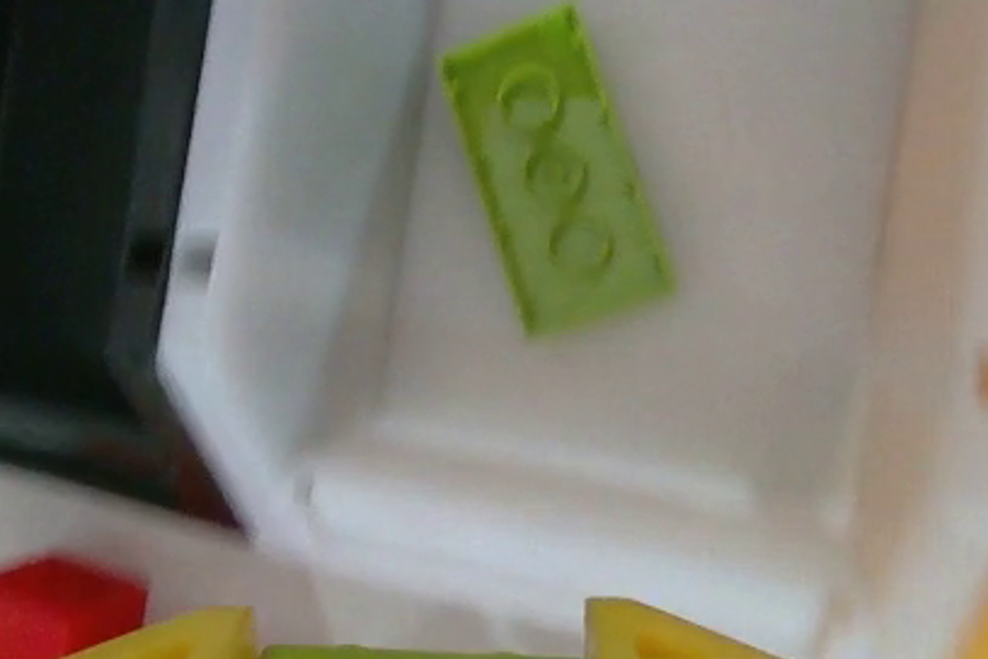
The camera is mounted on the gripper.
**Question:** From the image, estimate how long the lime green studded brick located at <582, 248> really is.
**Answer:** 6.3 centimetres

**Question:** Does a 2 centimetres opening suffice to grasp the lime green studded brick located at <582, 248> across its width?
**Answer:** No

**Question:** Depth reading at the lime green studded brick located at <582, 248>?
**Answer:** 19.6 centimetres

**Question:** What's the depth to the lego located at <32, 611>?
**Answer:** 21.5 centimetres

